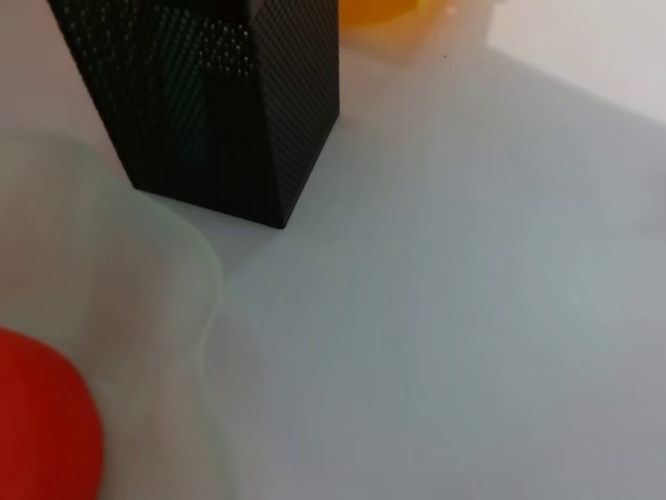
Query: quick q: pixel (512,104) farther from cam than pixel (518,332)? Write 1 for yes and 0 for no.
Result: 1
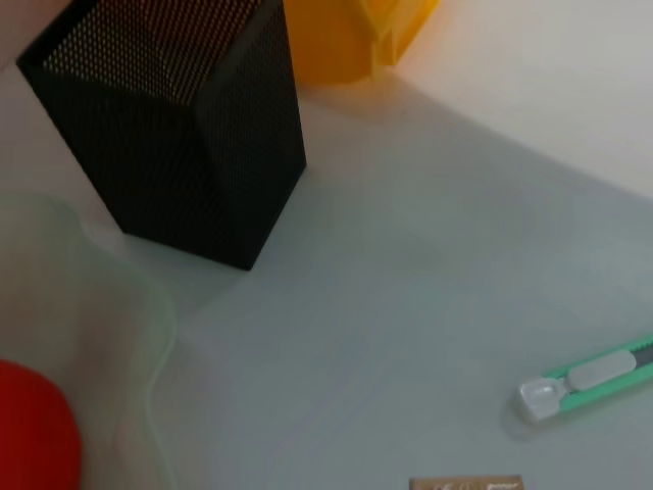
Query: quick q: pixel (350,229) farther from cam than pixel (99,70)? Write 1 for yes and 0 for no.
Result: 1
